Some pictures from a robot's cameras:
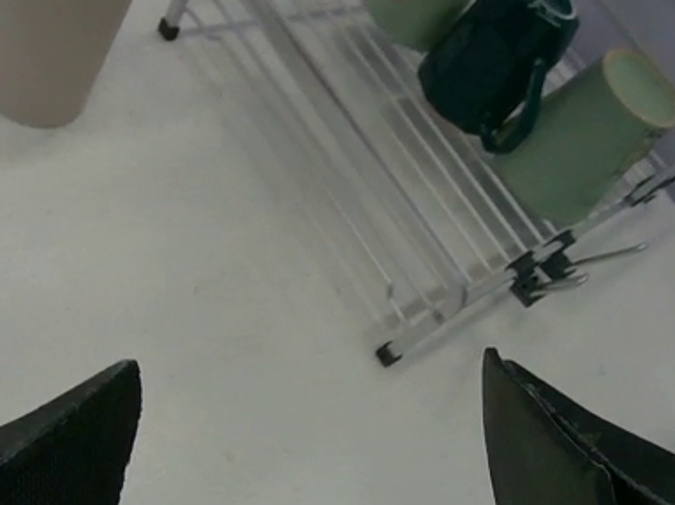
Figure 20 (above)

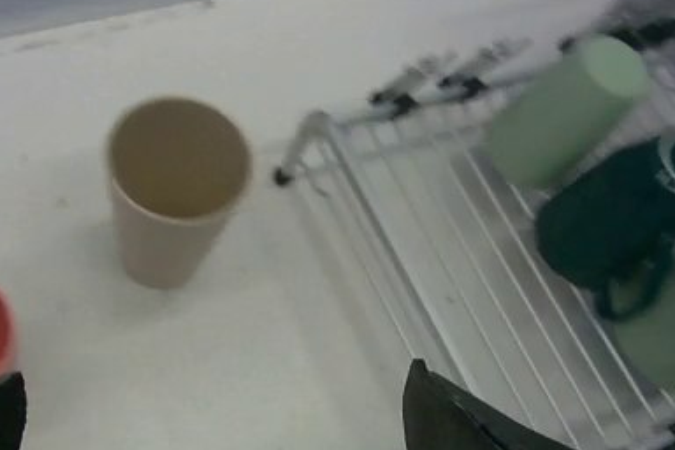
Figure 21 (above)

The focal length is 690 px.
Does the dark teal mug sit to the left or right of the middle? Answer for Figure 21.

right

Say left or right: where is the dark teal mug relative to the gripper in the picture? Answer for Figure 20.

right

